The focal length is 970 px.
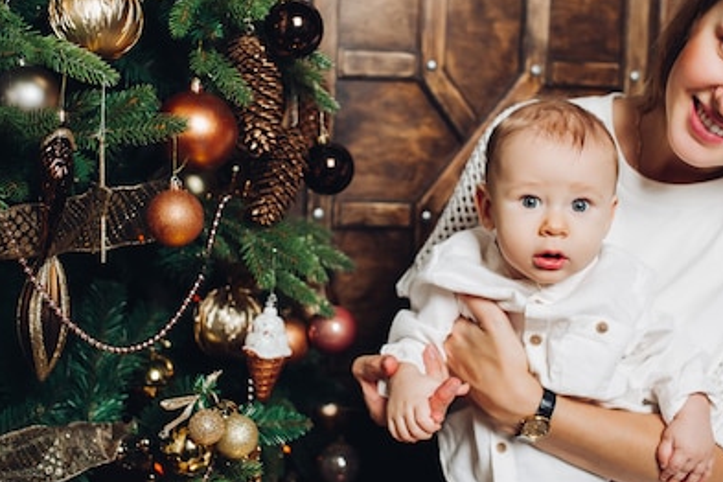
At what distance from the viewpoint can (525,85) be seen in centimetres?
267

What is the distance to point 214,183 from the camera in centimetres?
180

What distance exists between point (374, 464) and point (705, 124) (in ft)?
4.28

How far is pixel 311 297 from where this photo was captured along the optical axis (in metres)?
1.80

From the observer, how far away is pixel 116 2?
1450 millimetres

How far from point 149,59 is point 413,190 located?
105cm

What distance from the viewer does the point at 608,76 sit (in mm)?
2714

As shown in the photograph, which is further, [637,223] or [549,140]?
[637,223]

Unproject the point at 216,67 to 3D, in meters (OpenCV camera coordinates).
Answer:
(-0.24, -0.28, 1.58)

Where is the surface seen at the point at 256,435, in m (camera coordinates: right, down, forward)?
(-0.17, 0.32, 1.61)

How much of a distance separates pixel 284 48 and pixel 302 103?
17 cm

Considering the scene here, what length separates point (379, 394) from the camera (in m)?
1.59

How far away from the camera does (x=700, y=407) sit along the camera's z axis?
1.49 m

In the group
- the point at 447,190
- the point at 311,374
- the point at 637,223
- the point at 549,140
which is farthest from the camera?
the point at 447,190

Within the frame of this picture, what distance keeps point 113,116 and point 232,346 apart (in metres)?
0.49

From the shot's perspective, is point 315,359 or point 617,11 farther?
point 617,11

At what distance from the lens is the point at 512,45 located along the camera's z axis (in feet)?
8.75

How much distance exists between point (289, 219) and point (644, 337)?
0.85m

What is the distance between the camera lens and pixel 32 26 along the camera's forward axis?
153cm

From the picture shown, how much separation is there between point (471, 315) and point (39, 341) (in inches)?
26.9

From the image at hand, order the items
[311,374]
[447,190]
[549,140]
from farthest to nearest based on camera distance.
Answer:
[447,190] > [311,374] > [549,140]

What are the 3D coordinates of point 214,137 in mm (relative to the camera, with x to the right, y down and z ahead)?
(-236, -167, 1555)

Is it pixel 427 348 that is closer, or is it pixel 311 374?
pixel 427 348
